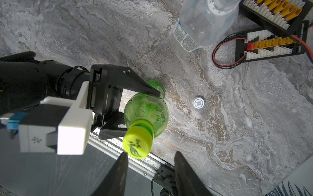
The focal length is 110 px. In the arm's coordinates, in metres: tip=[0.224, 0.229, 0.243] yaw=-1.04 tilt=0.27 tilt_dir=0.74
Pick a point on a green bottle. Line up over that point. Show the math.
Green bottle: pixel (152, 104)
Going straight down, the gripper lands at: (153, 145)
Gap right in the image ≈ -0.002 m
Gap up in the image ≈ 0.028 m
Image right, in the arm's axes = (cos(yaw), sin(yaw)) = (cos(-1.04), sin(-1.04)) = (0.506, -0.862)
Image up, in the arm's axes = (-sin(yaw), cos(yaw)) = (0.862, 0.506)
Move = gap right × image right + gap up × image up = -0.002 × (0.506, -0.862) + 0.028 × (0.862, 0.506) = (0.023, 0.016) m
Goal = tip + move = (0.224, 0.229) + (0.023, 0.016) = (0.247, 0.245) m
Distance to move = √(0.023² + 0.016²) = 0.028 m
Lined up before the move (within 0.02 m)? 0.028 ≥ 0.02, so no
